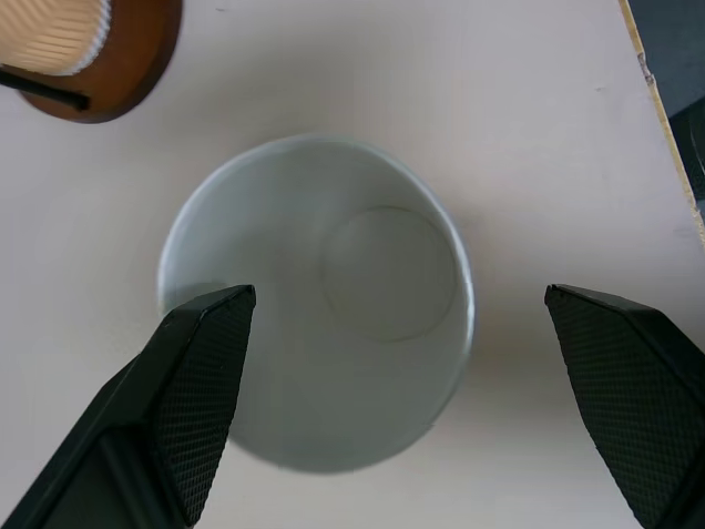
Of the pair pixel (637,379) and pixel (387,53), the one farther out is pixel (387,53).
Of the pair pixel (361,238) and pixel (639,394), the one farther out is pixel (361,238).
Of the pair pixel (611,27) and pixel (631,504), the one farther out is pixel (611,27).
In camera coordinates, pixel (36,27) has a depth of 0.172 metres.
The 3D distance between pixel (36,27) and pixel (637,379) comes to 0.229 metres.
